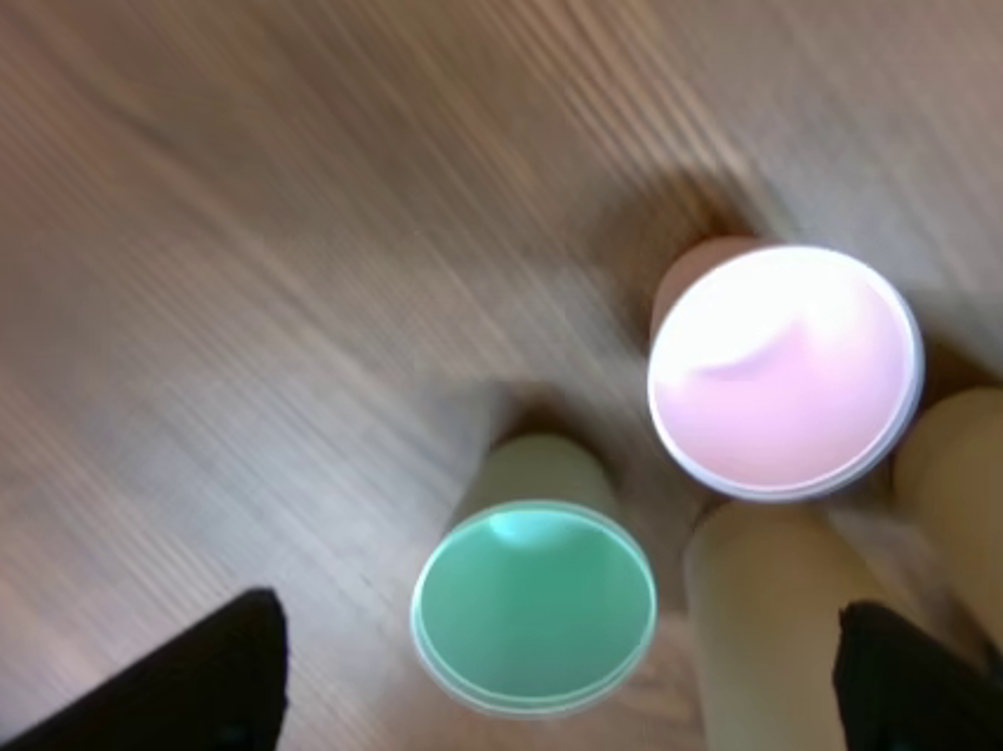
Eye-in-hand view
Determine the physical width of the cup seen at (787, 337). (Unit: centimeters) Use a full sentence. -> In reality, the cup seen at (787, 337) is 8 cm wide.
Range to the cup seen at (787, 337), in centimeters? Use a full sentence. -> The depth of the cup seen at (787, 337) is 24 cm.
